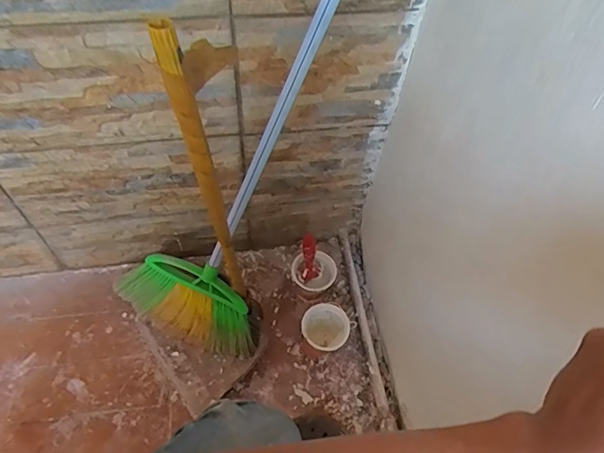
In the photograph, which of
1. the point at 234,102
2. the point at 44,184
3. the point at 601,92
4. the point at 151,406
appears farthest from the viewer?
the point at 151,406

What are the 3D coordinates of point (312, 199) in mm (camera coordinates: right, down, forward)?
(22, -55, 907)

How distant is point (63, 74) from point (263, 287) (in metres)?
0.58

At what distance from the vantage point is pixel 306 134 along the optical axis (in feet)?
2.44

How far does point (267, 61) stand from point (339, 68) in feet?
0.35

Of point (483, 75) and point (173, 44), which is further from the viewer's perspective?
point (483, 75)

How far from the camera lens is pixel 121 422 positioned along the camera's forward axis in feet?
2.73

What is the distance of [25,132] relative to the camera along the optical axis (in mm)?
646

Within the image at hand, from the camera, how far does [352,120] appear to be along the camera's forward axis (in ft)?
2.40

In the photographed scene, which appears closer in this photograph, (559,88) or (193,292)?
(559,88)

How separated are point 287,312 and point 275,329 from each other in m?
0.05

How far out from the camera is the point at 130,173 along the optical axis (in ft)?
2.48

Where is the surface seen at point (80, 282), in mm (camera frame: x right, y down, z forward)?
(-497, 125, 982)

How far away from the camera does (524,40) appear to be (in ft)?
1.29

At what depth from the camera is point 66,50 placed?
0.54m

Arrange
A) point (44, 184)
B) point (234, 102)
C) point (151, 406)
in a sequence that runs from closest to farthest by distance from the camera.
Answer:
point (234, 102)
point (44, 184)
point (151, 406)

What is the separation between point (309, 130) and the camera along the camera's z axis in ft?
2.42

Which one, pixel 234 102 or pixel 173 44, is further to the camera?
pixel 234 102

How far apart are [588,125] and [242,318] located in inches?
25.86

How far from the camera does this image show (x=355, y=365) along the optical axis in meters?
0.90

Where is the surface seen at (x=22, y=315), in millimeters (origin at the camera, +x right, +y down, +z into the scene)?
(-587, 187, 923)

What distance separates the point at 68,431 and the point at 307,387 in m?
0.45

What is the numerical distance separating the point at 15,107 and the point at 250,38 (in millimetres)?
343
